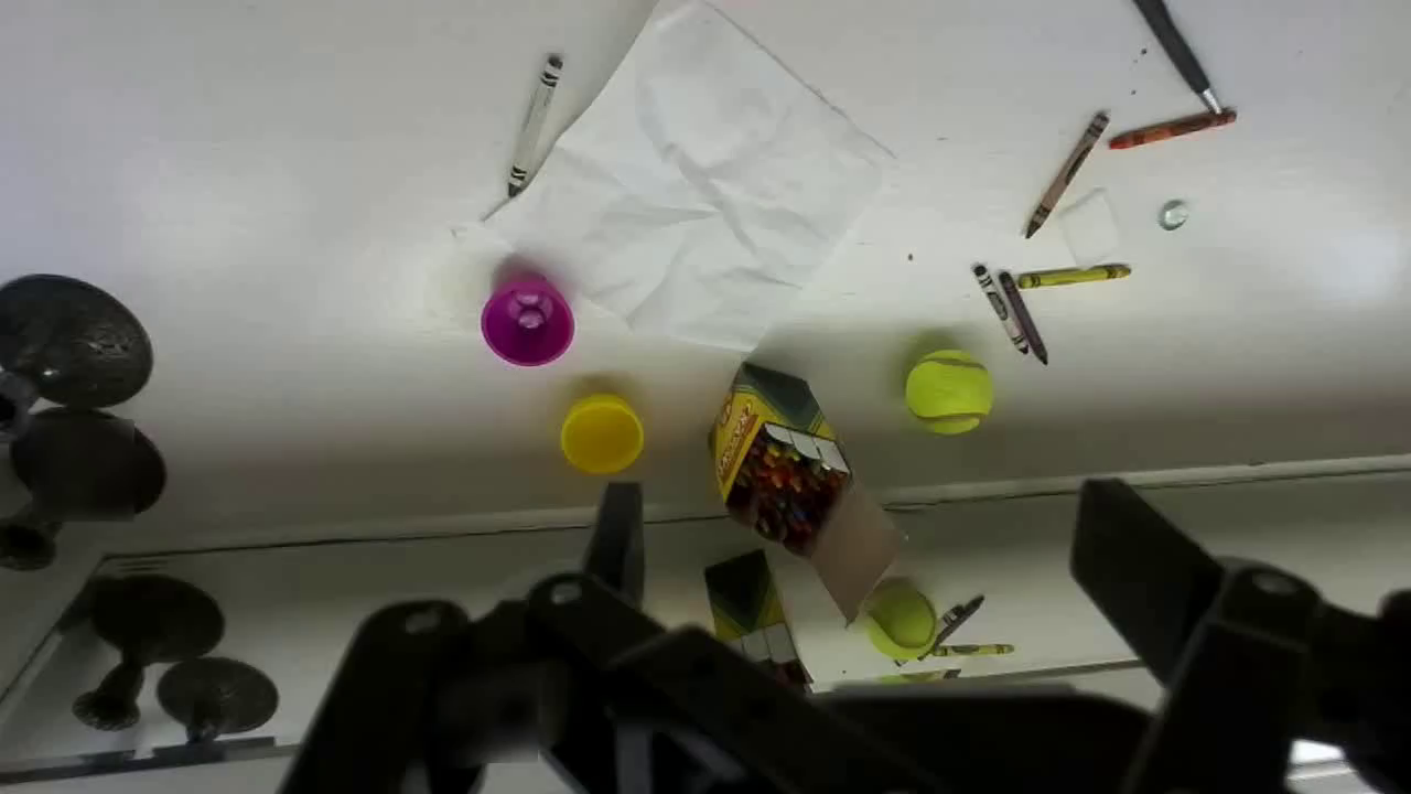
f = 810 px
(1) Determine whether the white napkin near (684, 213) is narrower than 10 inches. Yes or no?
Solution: yes
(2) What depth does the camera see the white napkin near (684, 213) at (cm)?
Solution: about 54.7 centimetres
